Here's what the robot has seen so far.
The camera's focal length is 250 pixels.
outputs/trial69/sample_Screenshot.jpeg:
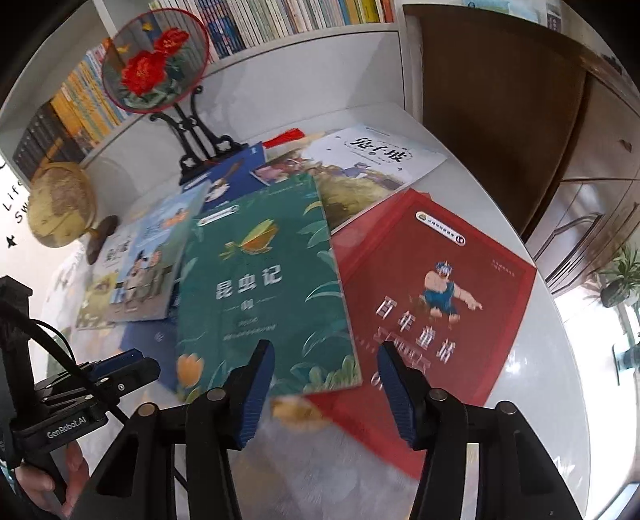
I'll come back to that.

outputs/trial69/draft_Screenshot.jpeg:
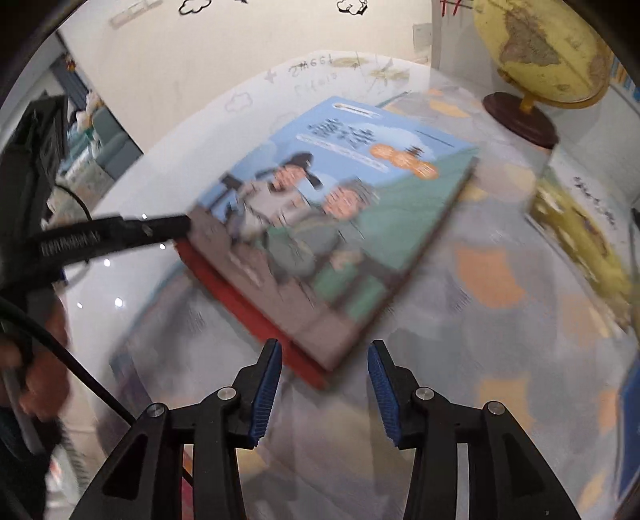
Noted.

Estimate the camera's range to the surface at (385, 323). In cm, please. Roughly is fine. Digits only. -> 14
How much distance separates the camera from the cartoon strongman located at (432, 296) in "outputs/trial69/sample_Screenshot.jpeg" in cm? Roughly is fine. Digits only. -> 19
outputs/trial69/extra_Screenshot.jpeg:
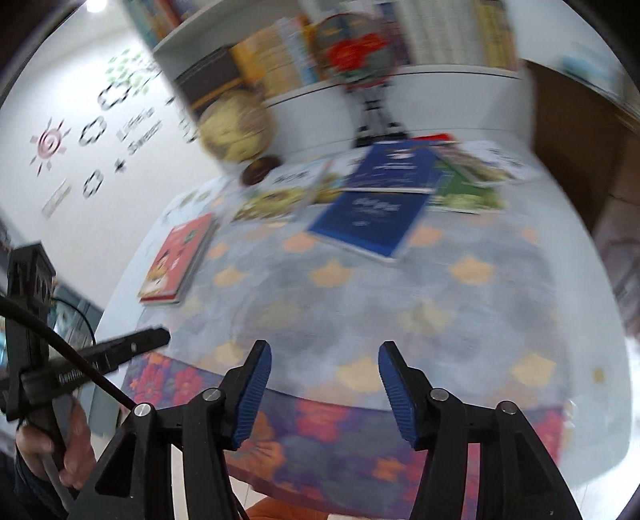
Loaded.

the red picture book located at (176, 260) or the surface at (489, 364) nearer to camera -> surface at (489, 364)
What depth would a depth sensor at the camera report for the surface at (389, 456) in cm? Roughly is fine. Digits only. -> 19
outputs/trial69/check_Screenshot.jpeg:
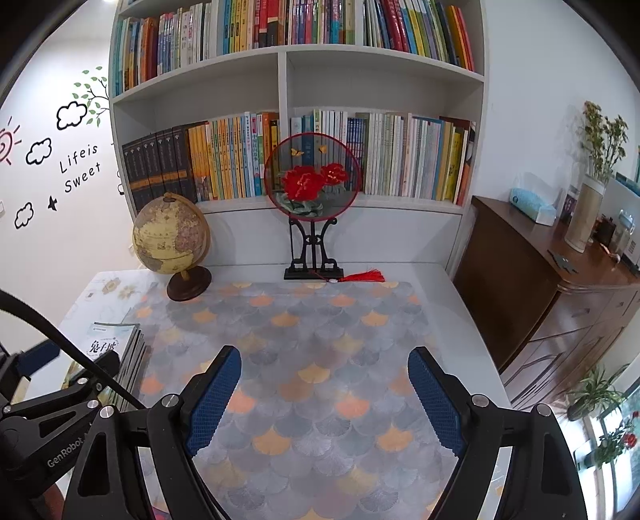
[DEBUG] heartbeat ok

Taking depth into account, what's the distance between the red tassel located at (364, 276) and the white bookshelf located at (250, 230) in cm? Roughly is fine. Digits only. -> 33
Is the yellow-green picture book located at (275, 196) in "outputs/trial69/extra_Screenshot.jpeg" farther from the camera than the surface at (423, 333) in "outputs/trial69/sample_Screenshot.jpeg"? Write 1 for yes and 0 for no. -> 1
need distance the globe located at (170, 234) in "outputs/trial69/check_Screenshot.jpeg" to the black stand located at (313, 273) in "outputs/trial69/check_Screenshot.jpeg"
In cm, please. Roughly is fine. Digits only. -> 36
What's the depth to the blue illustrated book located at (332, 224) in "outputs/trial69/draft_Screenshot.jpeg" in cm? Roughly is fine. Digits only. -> 15
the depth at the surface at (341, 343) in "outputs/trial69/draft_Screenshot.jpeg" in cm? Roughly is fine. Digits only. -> 12
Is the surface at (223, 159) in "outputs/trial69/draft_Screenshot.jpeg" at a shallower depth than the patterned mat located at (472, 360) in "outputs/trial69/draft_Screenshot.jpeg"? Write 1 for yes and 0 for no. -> 0
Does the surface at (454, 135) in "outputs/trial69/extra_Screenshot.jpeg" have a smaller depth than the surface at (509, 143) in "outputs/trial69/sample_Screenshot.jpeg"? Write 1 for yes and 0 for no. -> 0
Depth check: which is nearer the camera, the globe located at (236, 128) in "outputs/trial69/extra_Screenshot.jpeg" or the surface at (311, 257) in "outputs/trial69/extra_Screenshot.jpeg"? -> surface at (311, 257) in "outputs/trial69/extra_Screenshot.jpeg"
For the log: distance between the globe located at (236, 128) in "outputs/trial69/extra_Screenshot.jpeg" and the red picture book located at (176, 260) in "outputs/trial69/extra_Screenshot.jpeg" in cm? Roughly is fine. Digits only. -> 33
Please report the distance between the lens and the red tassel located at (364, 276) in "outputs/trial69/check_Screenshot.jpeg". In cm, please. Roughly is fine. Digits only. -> 64
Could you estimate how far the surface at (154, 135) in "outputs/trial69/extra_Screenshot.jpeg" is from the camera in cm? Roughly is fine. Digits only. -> 136
